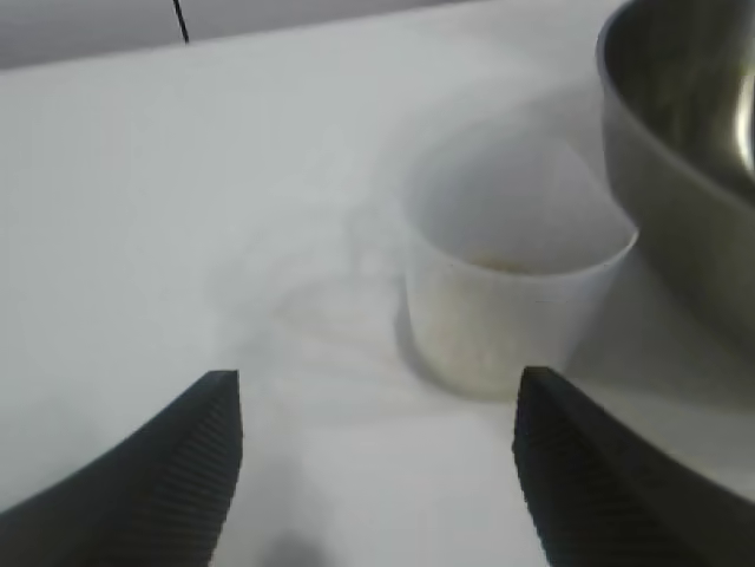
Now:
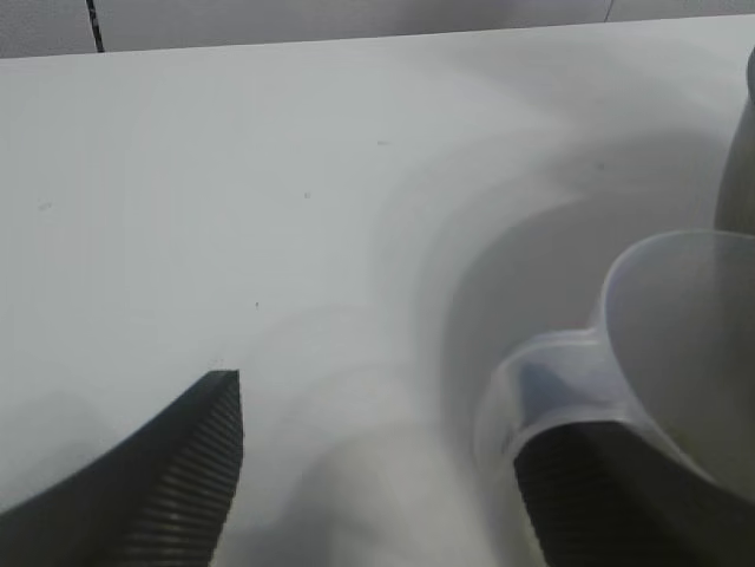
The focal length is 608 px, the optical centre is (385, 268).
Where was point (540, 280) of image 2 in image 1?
[499, 198]
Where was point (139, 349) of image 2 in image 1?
[208, 252]
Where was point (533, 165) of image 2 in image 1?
[511, 113]
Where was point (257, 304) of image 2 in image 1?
[287, 222]
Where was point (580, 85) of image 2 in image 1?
[567, 42]
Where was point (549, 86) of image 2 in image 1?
[538, 46]
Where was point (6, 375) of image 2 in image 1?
[127, 269]
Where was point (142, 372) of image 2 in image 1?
[210, 266]
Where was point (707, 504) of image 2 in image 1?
on the gripper
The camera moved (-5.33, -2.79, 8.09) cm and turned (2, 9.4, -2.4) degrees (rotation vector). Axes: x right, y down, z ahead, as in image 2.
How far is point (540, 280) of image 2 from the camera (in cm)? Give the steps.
Same point in image 1: (499, 198)
Lens distortion: small
Corrected for the turn = (499, 198) rotated by (-2, -9.4, 2.4) degrees = (400, 223)
Disparity in x = 400 - 540 = -140 px
Pixels from centre = 400 - 385 = 15 px
Depth = (focal length * move right - pixels from centre * move ahead) / disparity = (608 * (-5.33) - 15 * 8.09) / (-140) = (-3240.64 - 121.35) / (-140) = -3361.99 / (-140) = 24.0 cm
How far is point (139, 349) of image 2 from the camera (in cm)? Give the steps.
Same point in image 1: (208, 252)
Lens distortion: small
Corrected for the turn = (208, 252) rotated by (-2, -9.4, 2.4) degrees = (94, 263)
Disparity in y = 263 - 349 = -86 px
Pixels from centre = 263 - 268 = -5 px
Depth = (focal length * move down - pixels from centre * move ahead) / disparity = (608 * (-2.79) - (-5) * 8.09) / (-86) = (-1696.32 - (-40.45)) / (-86) = -1655.87 / (-86) = 19.3 cm
